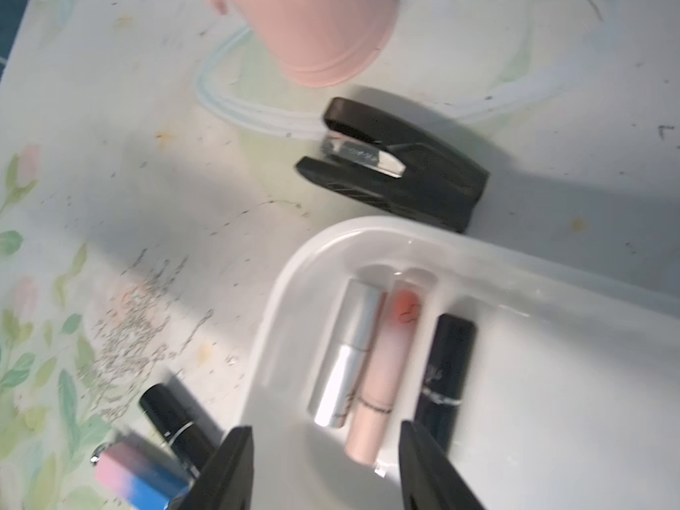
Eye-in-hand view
> The beige lipstick at [400, 316]: how wide?
Probably around 0.8 inches.
